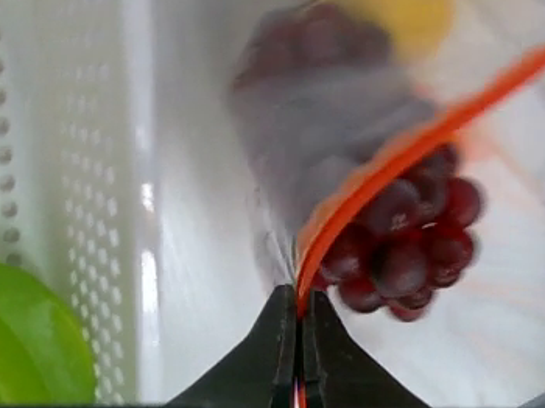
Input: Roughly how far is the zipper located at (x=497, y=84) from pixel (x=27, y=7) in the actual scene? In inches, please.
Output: I get 10.5 in.
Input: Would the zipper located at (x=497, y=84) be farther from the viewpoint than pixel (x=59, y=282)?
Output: Yes.
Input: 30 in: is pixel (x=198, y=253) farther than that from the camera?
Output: No.
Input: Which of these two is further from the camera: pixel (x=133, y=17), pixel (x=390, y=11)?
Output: Pixel (x=390, y=11) is more distant.
